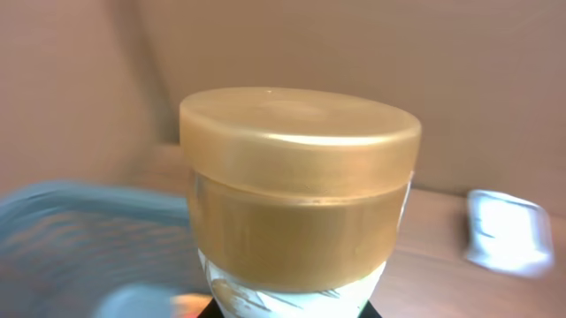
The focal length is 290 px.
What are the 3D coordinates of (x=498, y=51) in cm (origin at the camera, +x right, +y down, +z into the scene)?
(32.2, -16.2, 42.7)

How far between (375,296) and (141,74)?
677mm

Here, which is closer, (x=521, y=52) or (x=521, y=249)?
(x=521, y=52)

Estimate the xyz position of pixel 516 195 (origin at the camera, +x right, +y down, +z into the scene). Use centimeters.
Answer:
(51.5, 8.0, 63.0)

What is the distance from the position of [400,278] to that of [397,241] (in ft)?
0.251

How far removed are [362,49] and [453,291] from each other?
0.467 m

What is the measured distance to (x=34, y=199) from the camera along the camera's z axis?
11.79 inches

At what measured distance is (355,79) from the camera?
1.723 ft

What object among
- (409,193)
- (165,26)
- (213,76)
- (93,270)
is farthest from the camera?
(409,193)

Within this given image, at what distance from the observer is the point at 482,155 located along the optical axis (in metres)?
0.573

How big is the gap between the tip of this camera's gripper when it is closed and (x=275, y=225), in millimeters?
47

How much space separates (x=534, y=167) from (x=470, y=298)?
0.289 metres

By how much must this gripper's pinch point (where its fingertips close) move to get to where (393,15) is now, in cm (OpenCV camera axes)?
(16.5, -25.1, 33.4)

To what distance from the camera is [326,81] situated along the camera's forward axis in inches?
21.35

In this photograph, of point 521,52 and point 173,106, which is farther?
point 173,106

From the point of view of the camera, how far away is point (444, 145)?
1.902 ft

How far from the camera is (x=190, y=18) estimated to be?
0.525 meters

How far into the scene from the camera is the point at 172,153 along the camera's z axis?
0.743 m

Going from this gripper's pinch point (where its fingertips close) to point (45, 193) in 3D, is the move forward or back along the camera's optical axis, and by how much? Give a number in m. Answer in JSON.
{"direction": "forward", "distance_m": 0.206}

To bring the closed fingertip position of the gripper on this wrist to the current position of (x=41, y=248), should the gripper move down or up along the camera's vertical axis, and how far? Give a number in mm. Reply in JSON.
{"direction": "down", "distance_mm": 74}

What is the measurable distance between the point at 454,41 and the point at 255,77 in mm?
350

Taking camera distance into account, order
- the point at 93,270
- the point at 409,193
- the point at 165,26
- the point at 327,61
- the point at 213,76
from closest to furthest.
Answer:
the point at 93,270 < the point at 327,61 < the point at 165,26 < the point at 213,76 < the point at 409,193

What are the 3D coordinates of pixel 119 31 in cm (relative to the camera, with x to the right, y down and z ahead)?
(-33.4, -26.1, 57.8)

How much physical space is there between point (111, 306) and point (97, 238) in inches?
6.82

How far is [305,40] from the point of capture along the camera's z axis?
0.495 meters

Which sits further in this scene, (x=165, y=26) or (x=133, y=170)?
(x=133, y=170)

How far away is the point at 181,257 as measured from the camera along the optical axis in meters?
0.387
